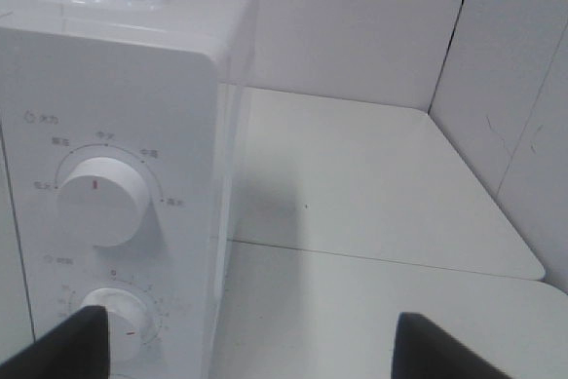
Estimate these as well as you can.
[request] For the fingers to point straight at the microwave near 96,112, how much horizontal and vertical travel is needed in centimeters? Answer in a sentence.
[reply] Relative to where the gripper currently aims, the microwave near 96,112 lies 6.4 cm left and 4.0 cm up.
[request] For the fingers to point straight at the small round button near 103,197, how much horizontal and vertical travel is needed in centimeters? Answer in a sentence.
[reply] Relative to where the gripper currently aims, the small round button near 103,197 lies 6.3 cm left and 0.7 cm up.
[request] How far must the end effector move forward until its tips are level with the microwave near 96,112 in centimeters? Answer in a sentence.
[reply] In the gripper's forward direction, the gap from the tips to the microwave near 96,112 measures 10.4 cm.
